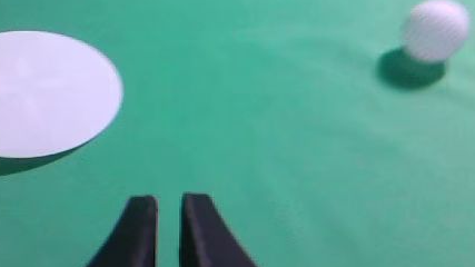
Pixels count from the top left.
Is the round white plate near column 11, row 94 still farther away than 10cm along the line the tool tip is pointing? Yep.
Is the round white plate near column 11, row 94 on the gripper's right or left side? left
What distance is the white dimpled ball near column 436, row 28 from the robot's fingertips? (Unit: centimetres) 30.4
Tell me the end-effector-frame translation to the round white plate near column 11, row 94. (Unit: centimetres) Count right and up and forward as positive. -9.7, -5.1, 21.7
